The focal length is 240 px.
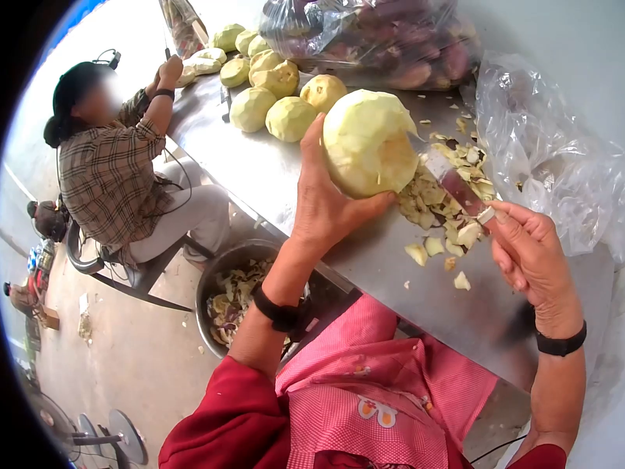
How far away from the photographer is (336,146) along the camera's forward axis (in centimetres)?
23.0

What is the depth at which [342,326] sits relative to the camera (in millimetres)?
462

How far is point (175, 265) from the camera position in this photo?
1334 millimetres

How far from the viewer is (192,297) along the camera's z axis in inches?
47.33

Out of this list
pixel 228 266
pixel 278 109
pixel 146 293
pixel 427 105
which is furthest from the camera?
pixel 228 266

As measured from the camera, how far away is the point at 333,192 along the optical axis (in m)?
0.247

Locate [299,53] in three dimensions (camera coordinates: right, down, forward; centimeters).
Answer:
(-4.7, -36.2, 38.6)

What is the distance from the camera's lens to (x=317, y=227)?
0.254 m

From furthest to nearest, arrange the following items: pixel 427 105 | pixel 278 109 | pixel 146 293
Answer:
pixel 146 293 > pixel 427 105 > pixel 278 109

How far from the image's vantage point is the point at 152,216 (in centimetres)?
74.3

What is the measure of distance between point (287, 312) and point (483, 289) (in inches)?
9.80

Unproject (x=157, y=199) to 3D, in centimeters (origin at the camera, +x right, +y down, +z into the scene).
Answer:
(-59.7, -13.2, 76.9)

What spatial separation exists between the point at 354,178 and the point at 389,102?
91mm

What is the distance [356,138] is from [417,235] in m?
0.150

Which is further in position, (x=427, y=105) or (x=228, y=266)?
(x=228, y=266)

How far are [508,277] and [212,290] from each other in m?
1.206

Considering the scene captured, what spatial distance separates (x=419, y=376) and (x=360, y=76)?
62.0 centimetres

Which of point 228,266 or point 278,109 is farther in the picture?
point 228,266

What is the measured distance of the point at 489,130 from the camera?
285 millimetres

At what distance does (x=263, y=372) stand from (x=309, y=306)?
0.114 metres

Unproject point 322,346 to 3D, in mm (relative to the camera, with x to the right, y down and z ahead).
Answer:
(12, 222, 445)

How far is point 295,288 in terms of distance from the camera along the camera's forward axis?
26.8cm
